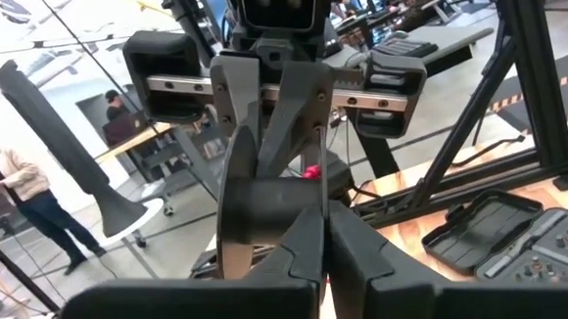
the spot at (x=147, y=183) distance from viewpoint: 3.8 m.
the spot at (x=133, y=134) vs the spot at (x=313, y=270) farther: The spot at (x=133, y=134).
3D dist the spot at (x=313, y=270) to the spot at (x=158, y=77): 0.2 m.
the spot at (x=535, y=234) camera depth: 0.4 m.
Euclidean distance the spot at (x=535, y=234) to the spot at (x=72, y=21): 5.4 m.
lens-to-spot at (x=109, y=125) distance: 3.2 m.
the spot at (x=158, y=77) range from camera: 0.2 m.
